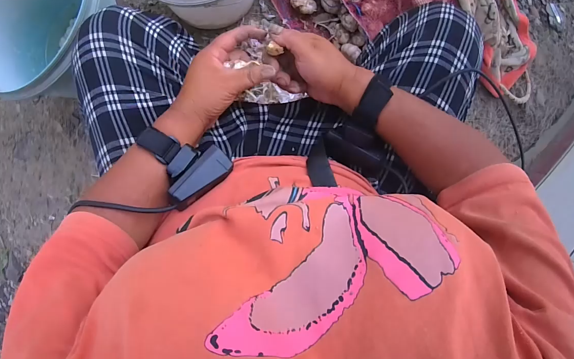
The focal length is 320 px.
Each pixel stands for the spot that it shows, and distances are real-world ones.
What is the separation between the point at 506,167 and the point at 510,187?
0.023m

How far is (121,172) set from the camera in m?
0.271

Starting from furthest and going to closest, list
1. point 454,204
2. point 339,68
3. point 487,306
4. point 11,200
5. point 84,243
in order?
1. point 11,200
2. point 339,68
3. point 454,204
4. point 84,243
5. point 487,306

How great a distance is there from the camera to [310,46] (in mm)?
310

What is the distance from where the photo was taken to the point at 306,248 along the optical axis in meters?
0.213

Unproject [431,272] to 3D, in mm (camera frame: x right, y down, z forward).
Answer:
(92, 58, 176)

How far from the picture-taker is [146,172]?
276mm

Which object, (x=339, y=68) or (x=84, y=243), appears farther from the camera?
(x=339, y=68)

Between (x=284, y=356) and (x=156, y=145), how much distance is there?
0.224 metres

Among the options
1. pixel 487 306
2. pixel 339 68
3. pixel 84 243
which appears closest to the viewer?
pixel 487 306

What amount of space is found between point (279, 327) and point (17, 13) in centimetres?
75.3

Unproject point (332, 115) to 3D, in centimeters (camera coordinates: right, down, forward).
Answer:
(6.0, -8.1, 40.3)

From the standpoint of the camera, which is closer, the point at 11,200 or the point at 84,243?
the point at 84,243

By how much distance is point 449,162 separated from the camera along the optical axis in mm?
281

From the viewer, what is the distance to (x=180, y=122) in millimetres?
301

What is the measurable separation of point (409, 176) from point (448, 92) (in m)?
0.113

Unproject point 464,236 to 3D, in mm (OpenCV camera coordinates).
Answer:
(130, 43, 202)

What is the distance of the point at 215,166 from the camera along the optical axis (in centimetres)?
30.1

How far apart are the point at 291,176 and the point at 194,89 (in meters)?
0.132

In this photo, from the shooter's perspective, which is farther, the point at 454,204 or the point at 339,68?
the point at 339,68

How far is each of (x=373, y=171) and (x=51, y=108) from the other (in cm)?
84.4

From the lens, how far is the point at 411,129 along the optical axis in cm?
29.8

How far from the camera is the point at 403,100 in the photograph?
0.303 metres
